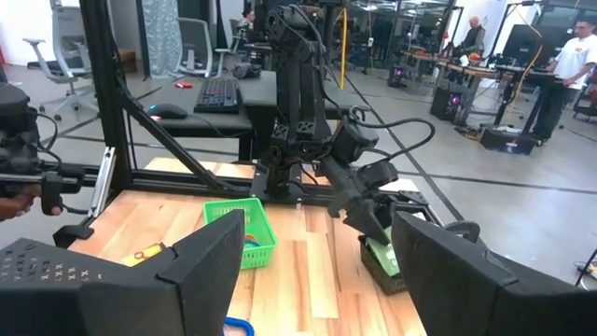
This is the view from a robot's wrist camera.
Prompt: Need the farther of pixel (x=44, y=57) and pixel (x=514, y=33) from the camera.
Response: Pixel (x=514, y=33)

Prompt: So how far away from us is pixel (x=120, y=138) in this picture? Roughly is fine.
Response: 2 feet

Prompt: How far away from the viewer does pixel (x=20, y=71) sit? Roughly is fine.
Response: 13 feet

Prompt: What's the camera depth reading for pixel (x=310, y=63)? Roughly is fine.
Response: 2 feet

